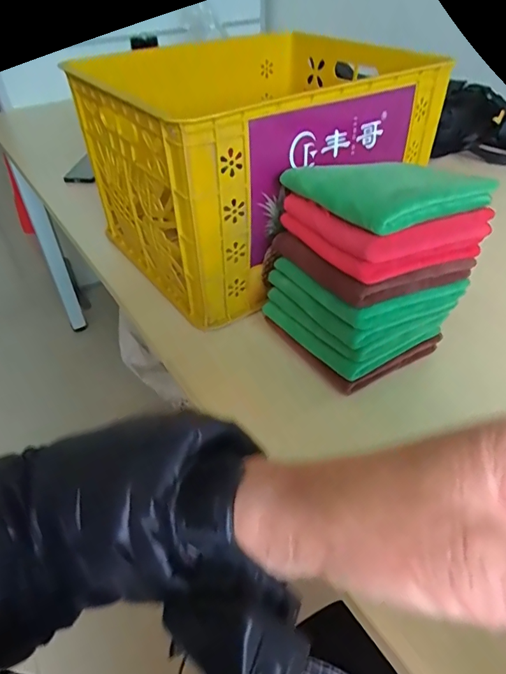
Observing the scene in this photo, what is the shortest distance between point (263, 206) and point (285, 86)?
627mm

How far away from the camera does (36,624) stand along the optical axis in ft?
0.831

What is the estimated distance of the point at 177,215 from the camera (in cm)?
60.1

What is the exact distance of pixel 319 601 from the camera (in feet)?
1.836

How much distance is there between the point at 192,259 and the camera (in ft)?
2.065

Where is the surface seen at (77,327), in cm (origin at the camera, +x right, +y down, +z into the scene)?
(-90.7, -4.8, 233.1)

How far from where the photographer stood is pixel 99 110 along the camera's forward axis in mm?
781

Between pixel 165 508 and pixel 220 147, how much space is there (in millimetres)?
450

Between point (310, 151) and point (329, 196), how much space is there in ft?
0.516

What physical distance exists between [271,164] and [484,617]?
547 millimetres

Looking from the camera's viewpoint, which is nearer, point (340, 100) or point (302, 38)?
point (340, 100)

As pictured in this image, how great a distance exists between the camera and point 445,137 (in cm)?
139.4

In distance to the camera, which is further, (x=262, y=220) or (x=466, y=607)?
(x=262, y=220)

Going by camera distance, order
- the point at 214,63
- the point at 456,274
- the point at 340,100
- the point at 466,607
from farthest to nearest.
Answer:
1. the point at 214,63
2. the point at 340,100
3. the point at 456,274
4. the point at 466,607

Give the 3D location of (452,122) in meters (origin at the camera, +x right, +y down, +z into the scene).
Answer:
(0.608, -0.653, 1.373)

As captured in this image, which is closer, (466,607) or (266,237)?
(466,607)

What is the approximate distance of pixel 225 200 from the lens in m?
0.570

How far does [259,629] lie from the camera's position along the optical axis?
0.161 m

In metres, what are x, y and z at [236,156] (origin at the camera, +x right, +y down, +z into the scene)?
(-0.020, -0.219, 0.546)

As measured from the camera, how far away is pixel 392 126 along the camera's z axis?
2.249ft

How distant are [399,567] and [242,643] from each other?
0.067m

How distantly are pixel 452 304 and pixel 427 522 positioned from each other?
0.484 meters

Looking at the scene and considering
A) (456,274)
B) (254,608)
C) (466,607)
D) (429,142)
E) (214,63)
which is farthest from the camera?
(214,63)
